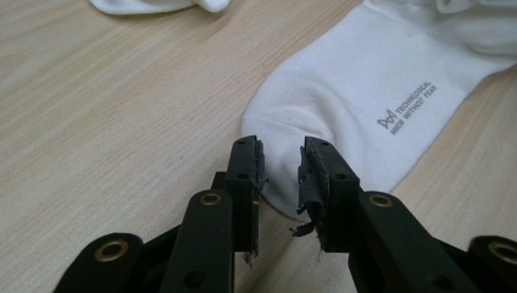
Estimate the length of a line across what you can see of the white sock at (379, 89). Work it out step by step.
Real size ≈ 8.2 cm
Endpoints: (323, 34), (432, 141)
Size in pixels = √((432 - 323)² + (141 - 34)²) = 153 px
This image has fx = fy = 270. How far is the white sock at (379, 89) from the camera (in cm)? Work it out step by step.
Depth = focal length · real size / size in pixels = 270 · 8.2 / 153 = 14.5 cm
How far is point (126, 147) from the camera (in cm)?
11.6
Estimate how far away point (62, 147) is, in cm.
11.3
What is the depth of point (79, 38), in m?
0.140
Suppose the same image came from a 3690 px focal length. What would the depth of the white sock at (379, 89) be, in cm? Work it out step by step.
Depth = focal length · real size / size in pixels = 3690 · 8.2 / 153 = 197.8 cm
